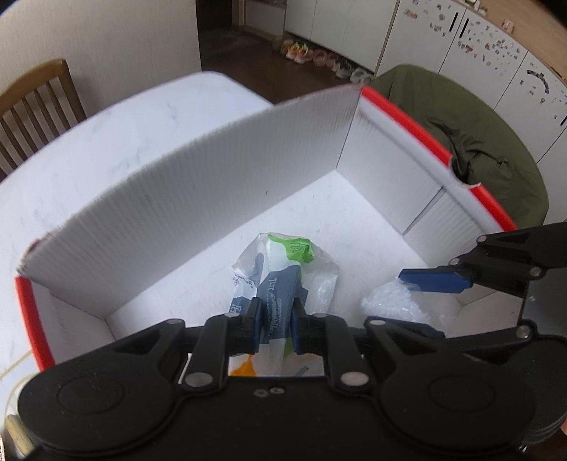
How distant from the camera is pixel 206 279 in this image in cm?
21.1

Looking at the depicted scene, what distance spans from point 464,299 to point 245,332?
220mm

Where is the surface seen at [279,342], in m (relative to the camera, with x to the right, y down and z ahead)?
(0.000, 0.052, 0.131)

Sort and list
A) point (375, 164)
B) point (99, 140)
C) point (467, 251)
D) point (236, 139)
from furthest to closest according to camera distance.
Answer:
point (99, 140), point (375, 164), point (467, 251), point (236, 139)

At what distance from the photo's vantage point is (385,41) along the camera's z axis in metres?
1.27

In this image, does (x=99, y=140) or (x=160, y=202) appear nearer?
(x=160, y=202)

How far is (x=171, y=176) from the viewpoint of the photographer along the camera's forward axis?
140 millimetres

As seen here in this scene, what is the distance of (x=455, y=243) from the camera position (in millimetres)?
189

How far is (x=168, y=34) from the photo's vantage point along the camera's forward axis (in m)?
0.75

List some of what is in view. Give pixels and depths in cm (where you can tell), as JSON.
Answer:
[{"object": "wooden chair", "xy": [32, 103]}, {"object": "pellet bag", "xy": [390, 305], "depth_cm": 16.8}, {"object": "white marble table", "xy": [117, 135], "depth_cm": 28.5}, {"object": "labelled packet", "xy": [284, 280], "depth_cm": 15.2}, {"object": "white box", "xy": [198, 199], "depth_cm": 17.1}, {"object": "green coat", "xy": [471, 135], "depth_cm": 41.0}]

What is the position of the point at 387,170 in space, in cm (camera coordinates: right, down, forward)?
(9.7, -6.3, 21.6)

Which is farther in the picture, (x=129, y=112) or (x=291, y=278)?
(x=129, y=112)

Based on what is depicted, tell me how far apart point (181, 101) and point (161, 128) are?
0.205 feet

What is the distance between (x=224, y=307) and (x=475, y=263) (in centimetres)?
18.3

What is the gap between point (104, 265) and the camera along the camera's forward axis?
0.479ft

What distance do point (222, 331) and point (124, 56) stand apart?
112.5cm

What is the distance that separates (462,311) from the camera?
0.669ft

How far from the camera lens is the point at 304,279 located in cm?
17.1
